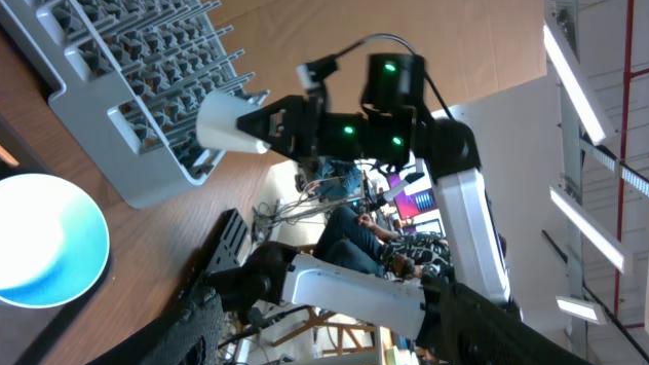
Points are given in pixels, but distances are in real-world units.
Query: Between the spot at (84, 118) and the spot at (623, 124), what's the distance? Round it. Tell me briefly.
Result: My estimate is 4.67 m.
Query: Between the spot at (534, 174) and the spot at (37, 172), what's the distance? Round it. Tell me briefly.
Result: My estimate is 4.50 m.
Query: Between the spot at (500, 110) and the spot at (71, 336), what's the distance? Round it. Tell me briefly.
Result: My estimate is 4.10 m.
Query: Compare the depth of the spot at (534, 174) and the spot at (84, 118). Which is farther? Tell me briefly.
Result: The more distant is the spot at (534, 174).
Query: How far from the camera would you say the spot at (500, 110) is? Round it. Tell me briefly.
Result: Approximately 3.66 m.
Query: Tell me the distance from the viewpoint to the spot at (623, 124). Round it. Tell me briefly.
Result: Approximately 3.48 m.
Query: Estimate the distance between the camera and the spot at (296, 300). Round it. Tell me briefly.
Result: Maybe 0.47 m.
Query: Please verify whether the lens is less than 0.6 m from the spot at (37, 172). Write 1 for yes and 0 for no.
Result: 1
